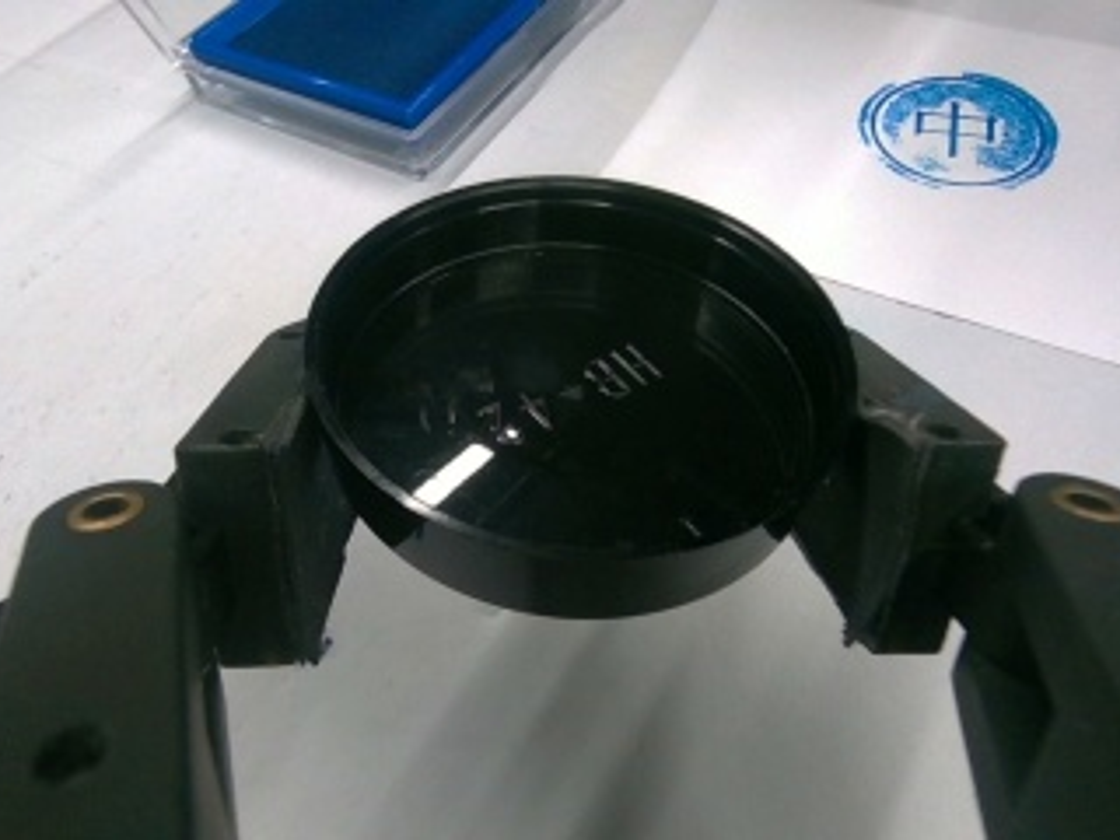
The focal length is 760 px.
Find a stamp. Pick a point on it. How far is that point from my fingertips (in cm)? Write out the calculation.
Where the fingertips would meet: pixel (552, 387), depth ~ 10.8 cm
Stamp: pixel (957, 131), depth ~ 18.6 cm
Ahead = object depth - fingertip depth = 18.6 - 10.8 = 7.8 cm
Right of the fingertips ~ 10.3 cm
Down from the fingertips ~ -6.7 cm
Distance = sqrt(ahead**2 + right**2 + down**2) = sqrt(7.8**2 + 10.3**2 + (-6.7)**2) = 14.6 cm
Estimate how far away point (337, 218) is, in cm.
19.2
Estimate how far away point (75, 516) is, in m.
0.07
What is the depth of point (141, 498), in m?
0.07
